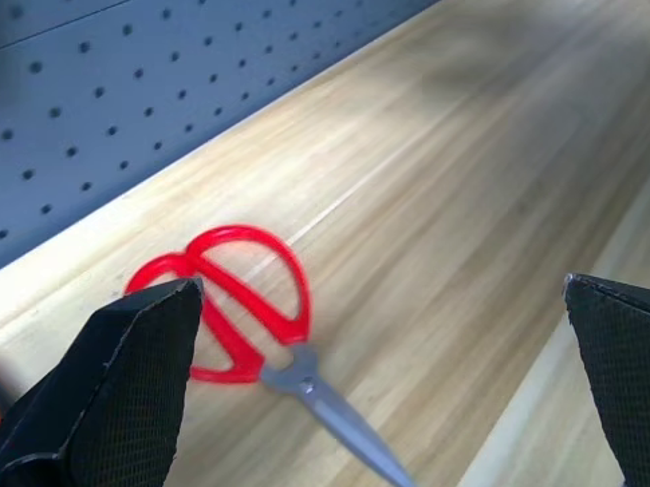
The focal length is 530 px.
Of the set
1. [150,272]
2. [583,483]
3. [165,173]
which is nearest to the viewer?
[583,483]

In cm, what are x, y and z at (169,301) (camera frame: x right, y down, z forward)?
(-2.6, 1.0, 8.9)

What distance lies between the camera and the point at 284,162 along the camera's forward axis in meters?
0.345

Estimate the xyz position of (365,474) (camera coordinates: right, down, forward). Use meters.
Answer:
(0.017, 0.100, 0.225)

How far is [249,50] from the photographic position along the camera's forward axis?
13.71 inches

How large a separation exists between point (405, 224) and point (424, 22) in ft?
0.842

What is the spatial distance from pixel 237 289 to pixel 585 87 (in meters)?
0.333

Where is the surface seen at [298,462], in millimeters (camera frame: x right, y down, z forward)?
(-12, 95, 226)

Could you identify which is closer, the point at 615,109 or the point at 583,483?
the point at 583,483

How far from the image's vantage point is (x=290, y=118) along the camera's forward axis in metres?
0.377

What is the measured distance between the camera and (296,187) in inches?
13.00

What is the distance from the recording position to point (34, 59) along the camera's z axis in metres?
0.249

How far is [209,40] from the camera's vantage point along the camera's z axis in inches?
12.65

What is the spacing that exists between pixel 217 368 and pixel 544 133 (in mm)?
283

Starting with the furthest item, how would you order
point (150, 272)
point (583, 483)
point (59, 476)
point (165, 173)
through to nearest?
point (165, 173)
point (150, 272)
point (583, 483)
point (59, 476)

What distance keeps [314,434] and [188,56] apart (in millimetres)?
225

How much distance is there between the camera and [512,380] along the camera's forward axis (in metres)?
0.255

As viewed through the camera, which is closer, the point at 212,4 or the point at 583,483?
the point at 583,483

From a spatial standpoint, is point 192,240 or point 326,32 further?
point 326,32

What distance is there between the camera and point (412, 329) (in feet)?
0.888

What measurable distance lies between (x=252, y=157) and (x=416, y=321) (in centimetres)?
15.5

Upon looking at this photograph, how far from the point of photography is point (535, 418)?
9.59 inches

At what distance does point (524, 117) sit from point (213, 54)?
0.227m
